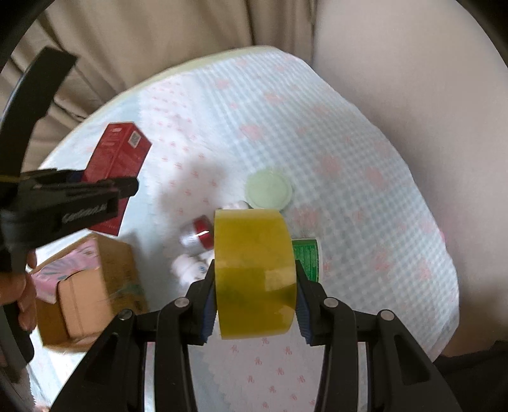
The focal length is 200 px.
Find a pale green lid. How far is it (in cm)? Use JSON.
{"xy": [270, 189], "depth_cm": 28.0}
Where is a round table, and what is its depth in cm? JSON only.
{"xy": [177, 74], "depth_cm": 44.6}
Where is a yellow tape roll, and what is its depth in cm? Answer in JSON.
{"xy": [254, 273], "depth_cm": 9.4}
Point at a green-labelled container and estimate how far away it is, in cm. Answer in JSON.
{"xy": [306, 258], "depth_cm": 22.1}
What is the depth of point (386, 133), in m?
0.464
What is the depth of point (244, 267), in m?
0.094
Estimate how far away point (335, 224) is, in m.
0.293
